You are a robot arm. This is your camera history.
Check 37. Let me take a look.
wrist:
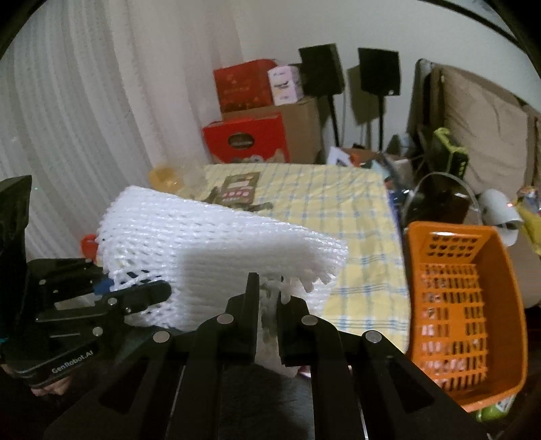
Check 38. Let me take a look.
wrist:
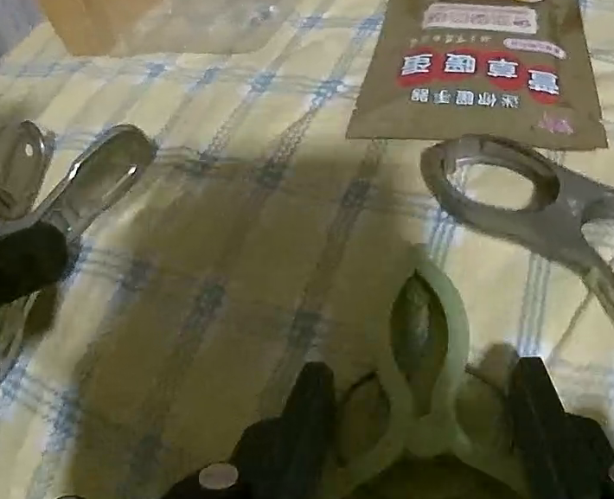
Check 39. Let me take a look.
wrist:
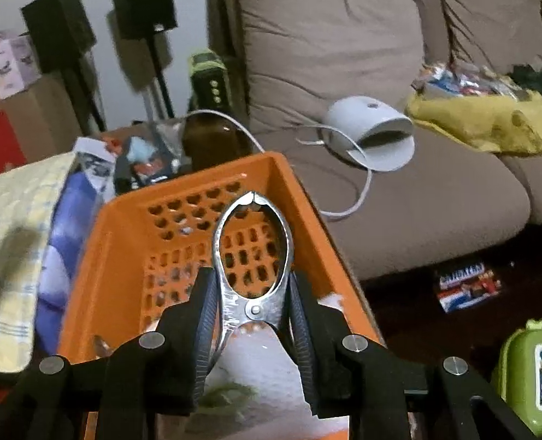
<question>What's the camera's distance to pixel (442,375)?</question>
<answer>6.8 cm</answer>
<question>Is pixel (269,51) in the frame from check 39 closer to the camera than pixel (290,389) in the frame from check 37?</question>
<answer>Nope</answer>
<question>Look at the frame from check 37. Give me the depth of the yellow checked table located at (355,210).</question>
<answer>32.3 cm</answer>
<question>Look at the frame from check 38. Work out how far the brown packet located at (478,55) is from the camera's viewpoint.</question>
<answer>18.2 cm</answer>
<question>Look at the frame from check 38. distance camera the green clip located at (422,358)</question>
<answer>12.1 cm</answer>
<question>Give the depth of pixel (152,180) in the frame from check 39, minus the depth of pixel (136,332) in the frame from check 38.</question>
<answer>51.5 cm</answer>
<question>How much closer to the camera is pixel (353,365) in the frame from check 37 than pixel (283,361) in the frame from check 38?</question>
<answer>7.1 cm</answer>
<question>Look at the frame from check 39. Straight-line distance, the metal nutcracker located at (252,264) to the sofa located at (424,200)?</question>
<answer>35.8 cm</answer>
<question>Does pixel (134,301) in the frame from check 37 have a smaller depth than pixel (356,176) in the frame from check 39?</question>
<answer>Yep</answer>
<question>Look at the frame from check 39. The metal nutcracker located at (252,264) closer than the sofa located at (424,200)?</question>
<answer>Yep</answer>
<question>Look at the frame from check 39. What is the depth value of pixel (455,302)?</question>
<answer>79.0 cm</answer>
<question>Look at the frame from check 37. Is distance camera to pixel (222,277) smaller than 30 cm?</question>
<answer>Yep</answer>
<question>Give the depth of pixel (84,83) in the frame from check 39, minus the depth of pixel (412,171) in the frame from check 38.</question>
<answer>68.8 cm</answer>
